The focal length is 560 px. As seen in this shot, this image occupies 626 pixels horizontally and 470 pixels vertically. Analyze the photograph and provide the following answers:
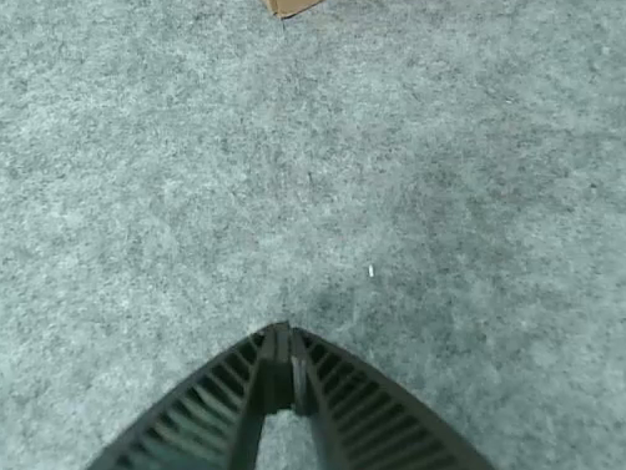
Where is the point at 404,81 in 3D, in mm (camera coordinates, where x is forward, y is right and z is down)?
(200, 33, -55)

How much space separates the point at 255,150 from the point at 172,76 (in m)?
0.046

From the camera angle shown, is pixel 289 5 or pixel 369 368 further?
pixel 289 5

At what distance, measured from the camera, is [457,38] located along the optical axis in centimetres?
20.6

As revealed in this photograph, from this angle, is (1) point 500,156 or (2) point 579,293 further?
(1) point 500,156

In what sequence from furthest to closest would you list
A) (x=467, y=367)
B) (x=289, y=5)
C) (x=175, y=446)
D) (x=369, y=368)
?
(x=289, y=5) → (x=467, y=367) → (x=369, y=368) → (x=175, y=446)

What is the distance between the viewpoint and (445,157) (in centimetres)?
18.7

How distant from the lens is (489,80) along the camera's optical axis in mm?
198

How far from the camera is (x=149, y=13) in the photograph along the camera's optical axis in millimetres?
224

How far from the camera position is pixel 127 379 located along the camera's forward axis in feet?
0.546

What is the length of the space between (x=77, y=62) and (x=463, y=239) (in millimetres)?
157

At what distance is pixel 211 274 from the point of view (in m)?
0.177

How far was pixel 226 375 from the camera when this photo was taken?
0.111m

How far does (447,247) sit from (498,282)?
0.018 metres

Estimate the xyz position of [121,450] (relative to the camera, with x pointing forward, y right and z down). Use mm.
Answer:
(86, -29, 33)

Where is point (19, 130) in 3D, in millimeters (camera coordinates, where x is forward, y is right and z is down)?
(206, -105, -38)

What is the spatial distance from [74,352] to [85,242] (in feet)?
0.118

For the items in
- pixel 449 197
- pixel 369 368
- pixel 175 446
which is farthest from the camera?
pixel 449 197

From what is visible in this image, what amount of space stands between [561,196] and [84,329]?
15.5cm

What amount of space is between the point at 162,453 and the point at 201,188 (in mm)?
115

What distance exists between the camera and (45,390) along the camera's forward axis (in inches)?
6.59

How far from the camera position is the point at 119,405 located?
16.4 cm

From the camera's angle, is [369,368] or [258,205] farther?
[258,205]
